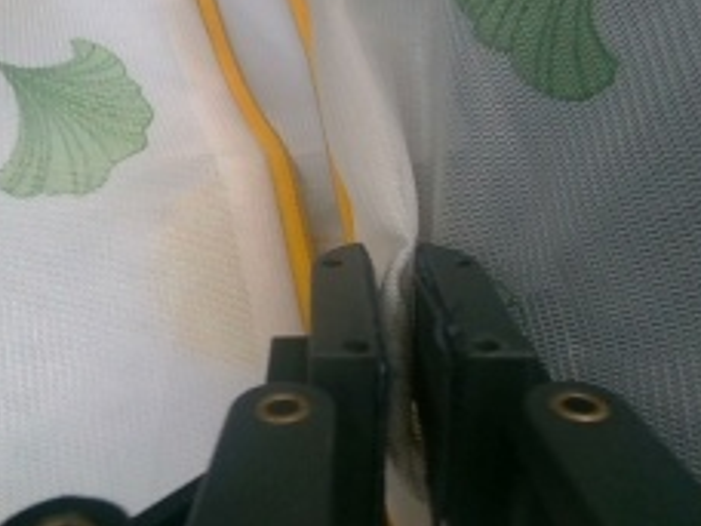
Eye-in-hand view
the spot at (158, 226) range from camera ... 0.155 metres
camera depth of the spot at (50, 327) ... 0.145 metres
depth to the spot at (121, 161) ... 0.163 metres
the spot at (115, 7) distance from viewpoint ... 0.186 metres
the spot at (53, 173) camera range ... 0.161 metres
